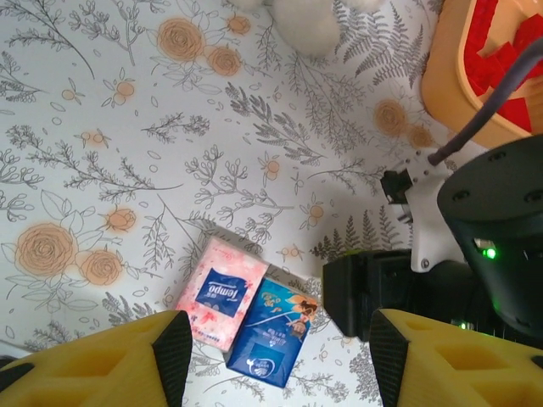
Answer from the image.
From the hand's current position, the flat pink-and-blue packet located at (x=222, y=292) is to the left.
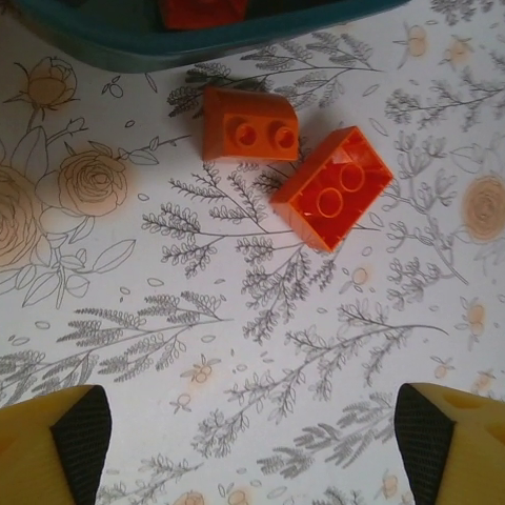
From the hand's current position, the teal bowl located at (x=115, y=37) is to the left.
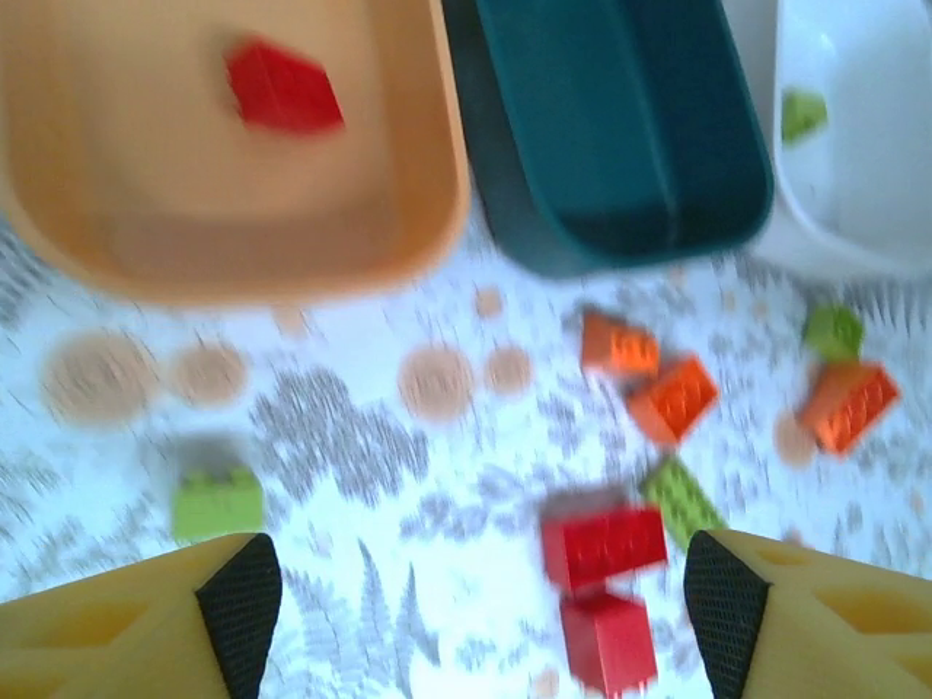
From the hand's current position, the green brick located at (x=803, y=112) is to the right.
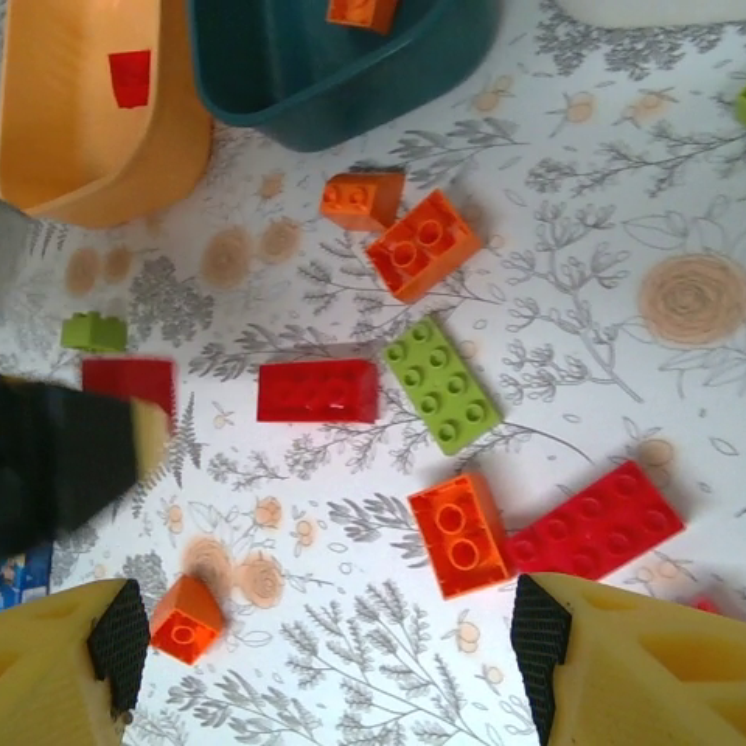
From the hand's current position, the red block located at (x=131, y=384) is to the left.
